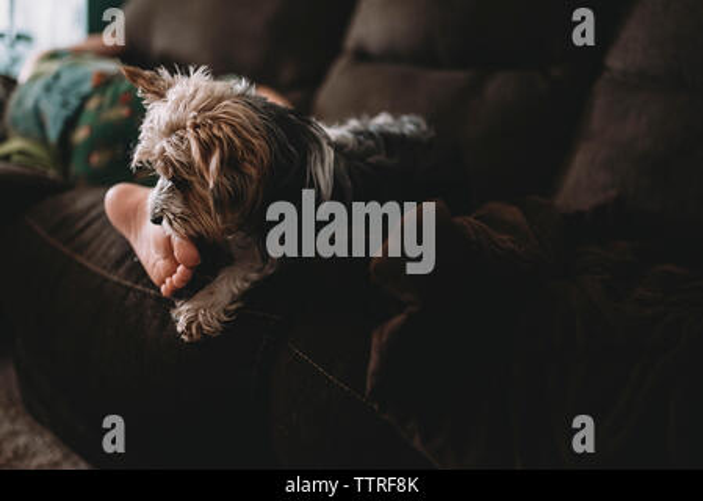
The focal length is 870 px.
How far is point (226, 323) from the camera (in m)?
1.123
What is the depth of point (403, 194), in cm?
116.7
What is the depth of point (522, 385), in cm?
96.5
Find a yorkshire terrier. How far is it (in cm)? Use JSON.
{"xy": [249, 174], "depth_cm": 104.5}
